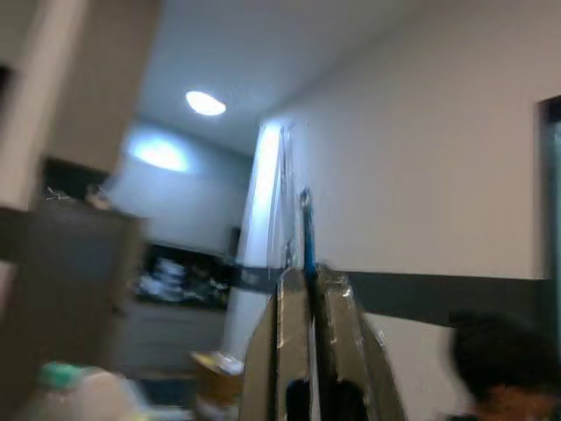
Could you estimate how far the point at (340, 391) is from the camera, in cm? approx. 6.8 centimetres
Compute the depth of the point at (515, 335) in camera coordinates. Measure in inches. approx. 33.2 inches
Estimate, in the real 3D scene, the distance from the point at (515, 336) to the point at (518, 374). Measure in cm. approx. 8.5 centimetres
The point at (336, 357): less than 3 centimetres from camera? no
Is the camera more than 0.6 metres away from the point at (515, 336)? yes
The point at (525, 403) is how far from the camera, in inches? approx. 31.2 inches
